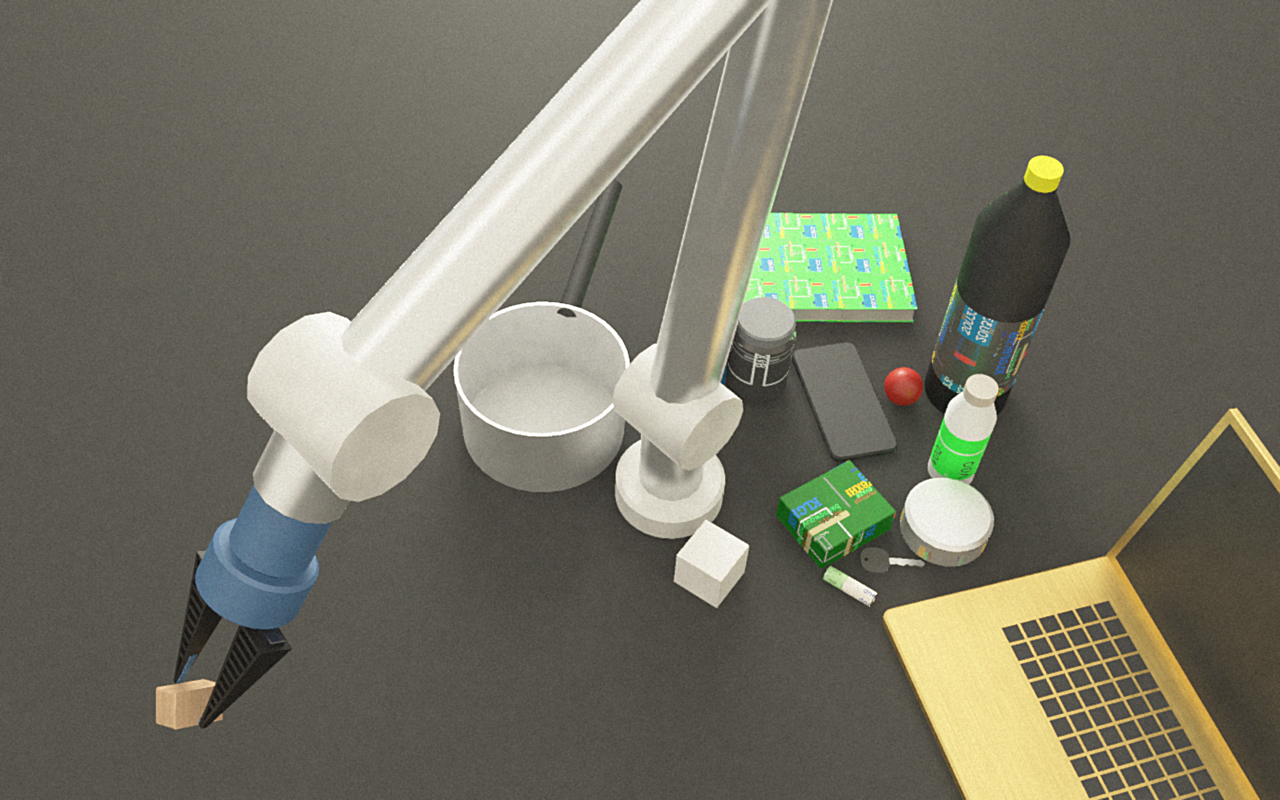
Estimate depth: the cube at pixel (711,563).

1.21m.

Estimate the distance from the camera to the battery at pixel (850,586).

1.24m.

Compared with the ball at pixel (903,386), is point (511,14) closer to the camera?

No.

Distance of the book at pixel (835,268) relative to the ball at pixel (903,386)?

0.19m.

